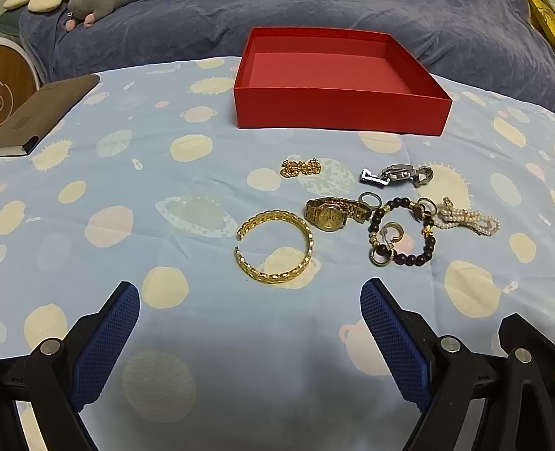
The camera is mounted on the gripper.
- shallower of the spot at pixel (383, 391) and the spot at pixel (333, 197): The spot at pixel (383, 391).
- distance from camera to the spot at pixel (67, 298): 17.9 cm.
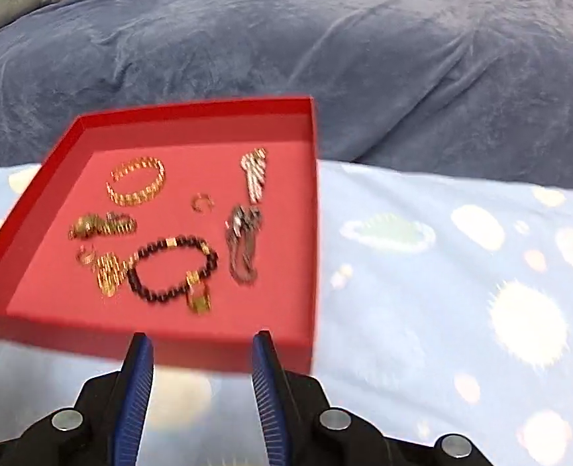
- shallower of the spot at pixel (89, 56) and the spot at pixel (331, 313): The spot at pixel (331, 313).
- distance from camera to the spot at pixel (340, 428): 7.9 cm.
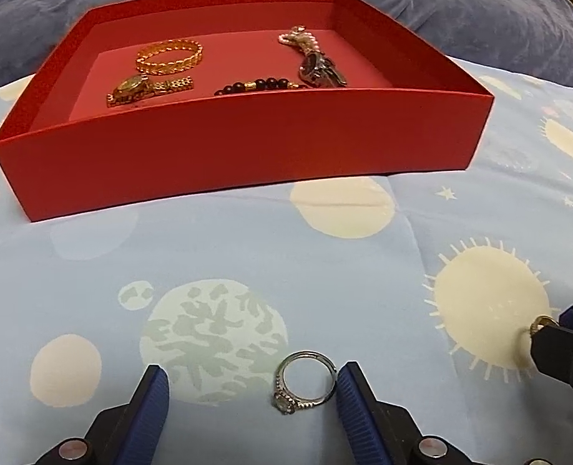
- shallower of the spot at pixel (411, 439) and the spot at pixel (47, 374): The spot at pixel (411, 439).
- distance from camera to the spot at pixel (203, 134): 15.6 cm.
